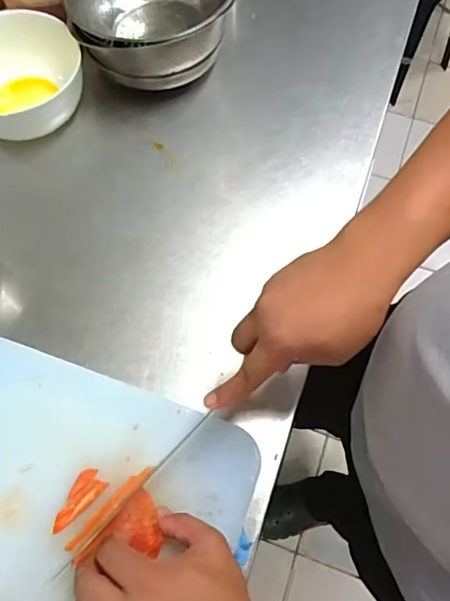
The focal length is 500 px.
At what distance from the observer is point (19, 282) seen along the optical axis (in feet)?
1.988

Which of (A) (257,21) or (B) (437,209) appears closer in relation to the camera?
(B) (437,209)

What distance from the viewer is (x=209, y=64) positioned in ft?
2.288

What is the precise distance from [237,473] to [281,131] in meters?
0.469

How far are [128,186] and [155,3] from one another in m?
0.295

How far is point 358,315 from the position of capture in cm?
37.5

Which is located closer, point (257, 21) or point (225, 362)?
point (225, 362)

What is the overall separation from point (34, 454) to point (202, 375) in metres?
0.191

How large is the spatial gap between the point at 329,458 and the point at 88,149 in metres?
0.972

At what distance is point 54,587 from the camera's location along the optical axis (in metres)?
0.465

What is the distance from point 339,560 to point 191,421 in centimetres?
96.0

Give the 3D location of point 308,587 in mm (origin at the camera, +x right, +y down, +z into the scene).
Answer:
(208, 715, 1248)

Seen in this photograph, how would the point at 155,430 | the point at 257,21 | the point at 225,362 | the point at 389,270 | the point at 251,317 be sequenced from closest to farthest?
the point at 389,270 → the point at 251,317 → the point at 155,430 → the point at 225,362 → the point at 257,21

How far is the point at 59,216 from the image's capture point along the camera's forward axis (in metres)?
0.637

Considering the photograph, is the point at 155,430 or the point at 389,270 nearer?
the point at 389,270

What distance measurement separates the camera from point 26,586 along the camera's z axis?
0.463 metres

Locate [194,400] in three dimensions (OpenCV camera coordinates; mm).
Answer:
(-34, 110, 551)

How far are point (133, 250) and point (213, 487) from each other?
0.300 metres

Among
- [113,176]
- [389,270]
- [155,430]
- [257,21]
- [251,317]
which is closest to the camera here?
[389,270]

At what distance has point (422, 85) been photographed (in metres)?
1.956

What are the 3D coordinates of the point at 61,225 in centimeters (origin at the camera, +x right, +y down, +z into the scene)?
(-20.9, -9.6, 63.3)

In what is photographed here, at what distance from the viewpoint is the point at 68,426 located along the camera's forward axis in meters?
0.519

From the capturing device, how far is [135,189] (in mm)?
664
